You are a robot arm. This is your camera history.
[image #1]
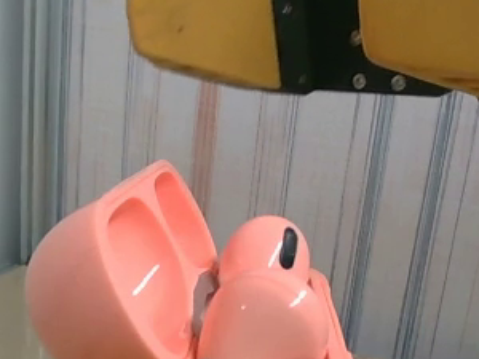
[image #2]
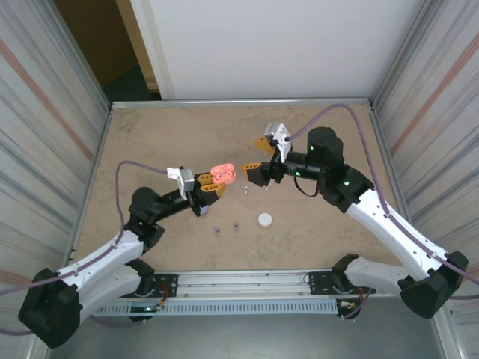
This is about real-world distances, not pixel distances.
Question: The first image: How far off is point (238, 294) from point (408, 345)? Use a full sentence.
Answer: Taking depth into account, point (408, 345) and point (238, 294) are 76.2 cm apart.

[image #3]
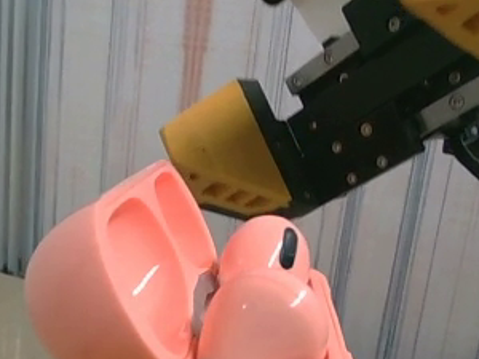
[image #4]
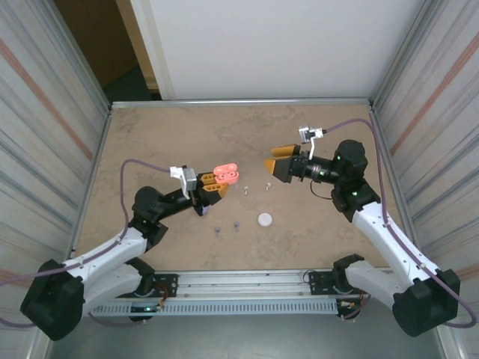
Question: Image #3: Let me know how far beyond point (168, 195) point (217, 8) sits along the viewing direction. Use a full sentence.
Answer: With point (168, 195) set to zero depth, point (217, 8) sits at 68.7 cm.

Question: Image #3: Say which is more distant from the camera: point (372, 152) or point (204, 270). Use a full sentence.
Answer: Between point (204, 270) and point (372, 152), the one that lies farther from the camera is point (372, 152).

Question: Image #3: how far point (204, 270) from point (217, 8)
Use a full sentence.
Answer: The segment joining point (204, 270) and point (217, 8) has a length of 72.6 cm.

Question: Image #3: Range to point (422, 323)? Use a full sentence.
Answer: From where the picture was taken, point (422, 323) is about 75.3 cm away.

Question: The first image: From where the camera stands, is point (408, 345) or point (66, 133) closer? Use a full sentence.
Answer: Of point (408, 345) and point (66, 133), the one in front from the camera's view is point (408, 345).

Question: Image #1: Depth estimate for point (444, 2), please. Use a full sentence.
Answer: Seen from the camera, point (444, 2) lies at a depth of 11.7 cm.

